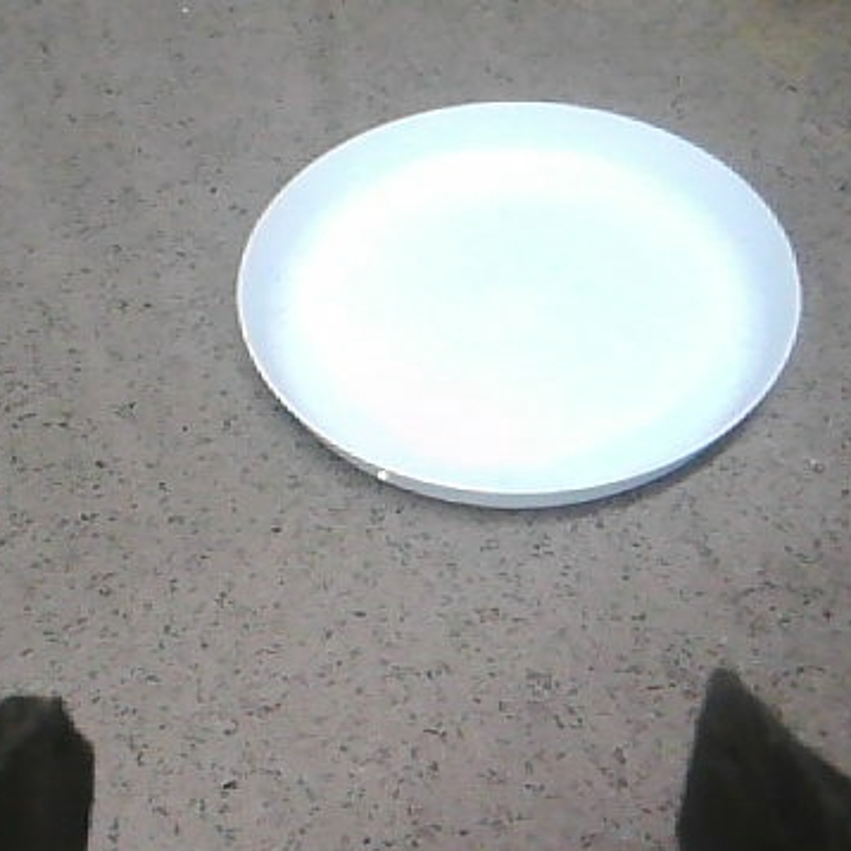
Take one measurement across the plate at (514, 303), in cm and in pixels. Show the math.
Actual size ≈ 18.1 cm
Edges: (238, 305), (799, 305)
Size in pixels = 799 − 238 = 561 px
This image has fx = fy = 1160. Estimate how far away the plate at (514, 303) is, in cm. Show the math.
Depth = focal length × actual size / size in pixels = 1160 × 18.1 / 561 = 37.4 cm
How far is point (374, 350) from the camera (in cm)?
38.9
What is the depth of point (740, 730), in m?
0.104
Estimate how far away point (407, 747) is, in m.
0.309
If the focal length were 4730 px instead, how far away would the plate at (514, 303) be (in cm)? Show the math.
Depth = focal length × actual size / size in pixels = 4730 × 18.1 / 561 = 152.6 cm
